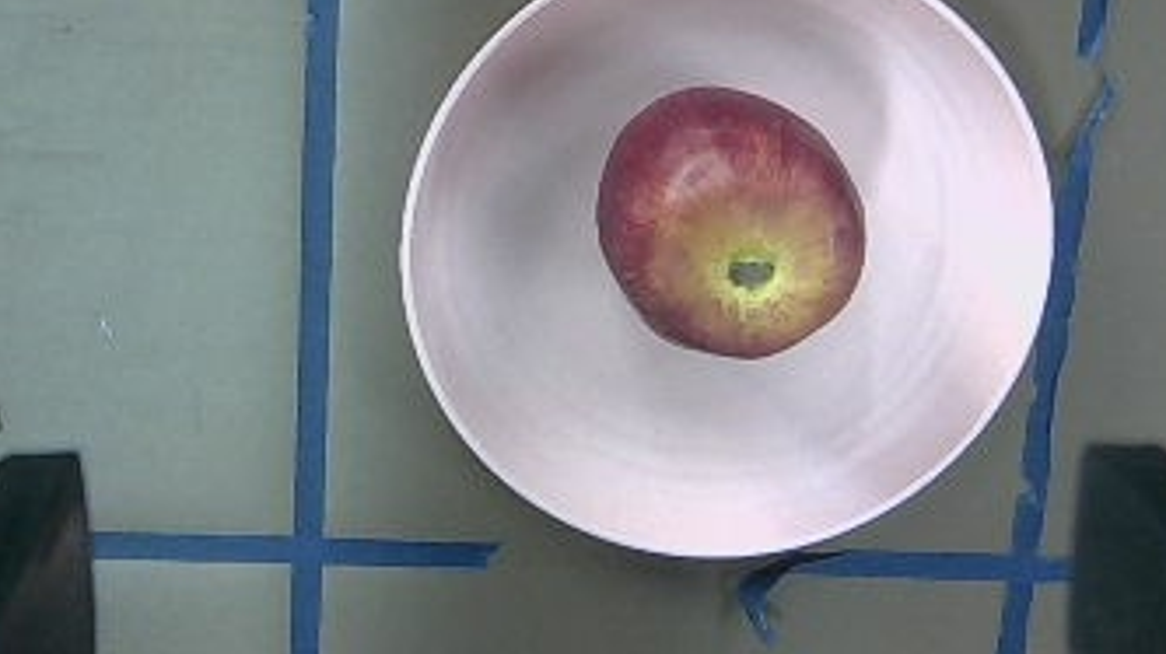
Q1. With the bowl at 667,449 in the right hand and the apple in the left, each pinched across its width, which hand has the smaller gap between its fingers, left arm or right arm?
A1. left arm

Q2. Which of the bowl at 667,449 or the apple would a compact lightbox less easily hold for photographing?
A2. the bowl

